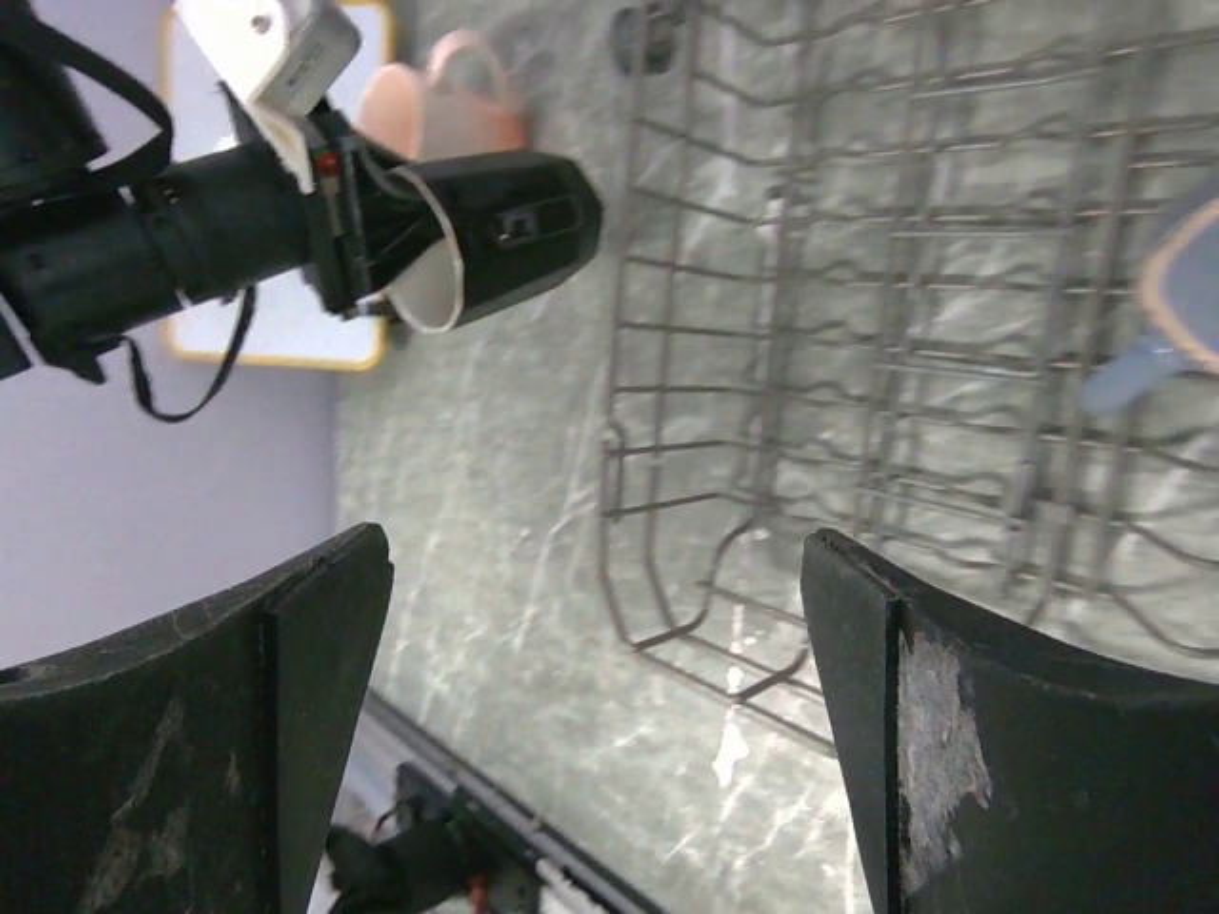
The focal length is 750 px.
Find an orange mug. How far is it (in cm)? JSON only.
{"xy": [425, 119], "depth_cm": 45.9}
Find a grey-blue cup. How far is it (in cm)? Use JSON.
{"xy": [1178, 286], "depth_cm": 19.4}
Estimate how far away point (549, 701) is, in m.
0.539
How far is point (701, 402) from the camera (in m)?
0.426
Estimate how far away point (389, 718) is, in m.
0.706
